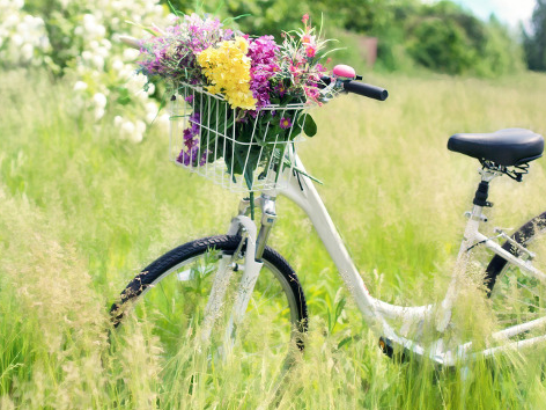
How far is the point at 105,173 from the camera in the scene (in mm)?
4248

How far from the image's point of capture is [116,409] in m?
1.96

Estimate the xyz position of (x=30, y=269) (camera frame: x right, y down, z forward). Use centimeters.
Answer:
(-71, 19, 199)

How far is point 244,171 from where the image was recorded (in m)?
2.02

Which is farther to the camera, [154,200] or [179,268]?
[154,200]

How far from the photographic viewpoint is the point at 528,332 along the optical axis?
2567mm

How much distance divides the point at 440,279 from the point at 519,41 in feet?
58.7

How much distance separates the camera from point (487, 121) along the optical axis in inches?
302

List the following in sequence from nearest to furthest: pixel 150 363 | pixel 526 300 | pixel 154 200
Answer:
1. pixel 150 363
2. pixel 526 300
3. pixel 154 200

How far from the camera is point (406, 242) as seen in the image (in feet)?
12.2

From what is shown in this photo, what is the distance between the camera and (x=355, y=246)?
12.0 ft

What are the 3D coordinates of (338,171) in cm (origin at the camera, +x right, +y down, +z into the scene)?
(42, -21, 449)

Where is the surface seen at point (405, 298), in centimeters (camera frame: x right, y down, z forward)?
(50, 35, 262)

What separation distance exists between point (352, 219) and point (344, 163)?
4.14ft

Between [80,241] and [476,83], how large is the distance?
8954 millimetres

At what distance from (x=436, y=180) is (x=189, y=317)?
2104 millimetres

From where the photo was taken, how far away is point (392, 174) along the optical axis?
185 inches

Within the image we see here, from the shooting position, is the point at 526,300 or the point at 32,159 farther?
the point at 32,159

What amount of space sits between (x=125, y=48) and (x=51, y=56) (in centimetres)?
99

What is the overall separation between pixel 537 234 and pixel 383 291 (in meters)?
0.93

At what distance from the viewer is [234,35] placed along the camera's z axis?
6.78ft

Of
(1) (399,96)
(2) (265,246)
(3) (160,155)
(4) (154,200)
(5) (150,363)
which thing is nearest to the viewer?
(5) (150,363)

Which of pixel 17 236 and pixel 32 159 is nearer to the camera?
pixel 17 236
